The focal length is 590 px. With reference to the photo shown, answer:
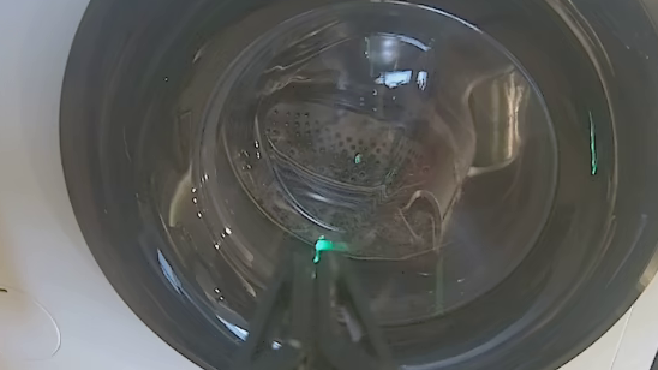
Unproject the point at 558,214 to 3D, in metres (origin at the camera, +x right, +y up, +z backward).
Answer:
(0.181, -0.023, -0.464)

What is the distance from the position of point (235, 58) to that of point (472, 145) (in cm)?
19.9

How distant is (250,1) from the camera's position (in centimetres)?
41.6

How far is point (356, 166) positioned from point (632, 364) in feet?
1.070

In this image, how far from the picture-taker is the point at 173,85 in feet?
1.463

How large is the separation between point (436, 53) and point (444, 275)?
0.675ft

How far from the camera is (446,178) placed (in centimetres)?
49.9

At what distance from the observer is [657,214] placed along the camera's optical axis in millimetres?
421

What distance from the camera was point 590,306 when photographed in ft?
1.567

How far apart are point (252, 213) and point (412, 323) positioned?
0.593 feet

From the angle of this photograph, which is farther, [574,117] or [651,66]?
[574,117]

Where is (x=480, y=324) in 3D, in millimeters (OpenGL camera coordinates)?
(135, -125, -524)

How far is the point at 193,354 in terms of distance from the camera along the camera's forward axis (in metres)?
0.556

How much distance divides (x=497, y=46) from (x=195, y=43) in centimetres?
21.6

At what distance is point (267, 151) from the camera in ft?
1.675

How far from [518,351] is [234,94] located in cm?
32.8

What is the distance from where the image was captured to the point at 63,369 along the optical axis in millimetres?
670

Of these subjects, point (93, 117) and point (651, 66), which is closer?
point (651, 66)

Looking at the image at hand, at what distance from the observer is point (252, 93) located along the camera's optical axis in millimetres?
479

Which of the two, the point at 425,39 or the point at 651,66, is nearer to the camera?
the point at 651,66

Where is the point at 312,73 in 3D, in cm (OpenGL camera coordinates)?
(-1.3, 8.8, -47.2)
